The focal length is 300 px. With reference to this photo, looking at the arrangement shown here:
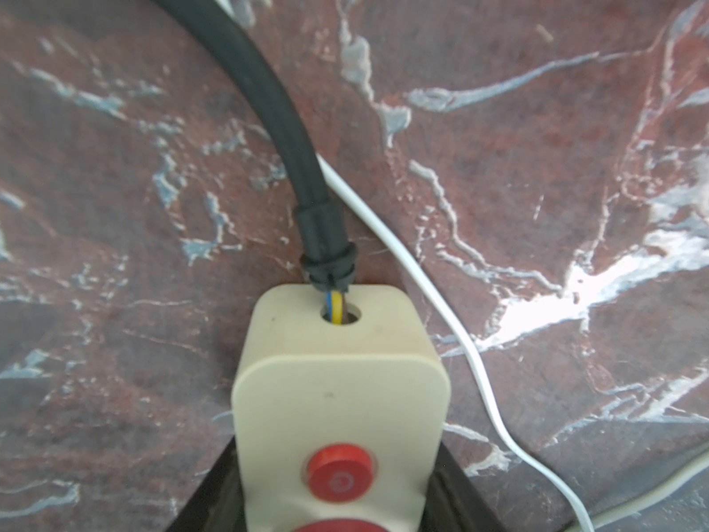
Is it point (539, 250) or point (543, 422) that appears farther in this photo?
point (543, 422)

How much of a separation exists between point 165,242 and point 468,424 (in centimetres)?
11.8

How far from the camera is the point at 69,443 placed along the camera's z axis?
88mm

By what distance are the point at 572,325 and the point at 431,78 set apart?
0.291 ft

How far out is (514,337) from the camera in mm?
104

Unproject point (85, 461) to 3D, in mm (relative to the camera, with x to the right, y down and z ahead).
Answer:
(-88, 60, 91)

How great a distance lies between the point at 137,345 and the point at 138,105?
0.059m

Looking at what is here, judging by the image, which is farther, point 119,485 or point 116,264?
point 119,485

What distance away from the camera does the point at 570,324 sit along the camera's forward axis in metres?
0.106

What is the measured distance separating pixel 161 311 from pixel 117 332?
14 millimetres

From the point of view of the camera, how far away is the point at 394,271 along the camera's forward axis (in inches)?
3.38

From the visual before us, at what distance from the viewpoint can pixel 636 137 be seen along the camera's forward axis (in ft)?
0.275

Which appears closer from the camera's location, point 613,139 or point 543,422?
point 613,139

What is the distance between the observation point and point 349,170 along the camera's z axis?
73 millimetres

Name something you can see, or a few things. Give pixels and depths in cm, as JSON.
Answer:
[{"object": "red button", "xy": [338, 470], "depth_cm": 6.6}]

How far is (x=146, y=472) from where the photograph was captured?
0.097 m

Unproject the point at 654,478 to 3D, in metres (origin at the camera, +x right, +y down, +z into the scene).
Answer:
(0.143, 0.095, 0.154)

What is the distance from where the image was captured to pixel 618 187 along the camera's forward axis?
0.291 feet
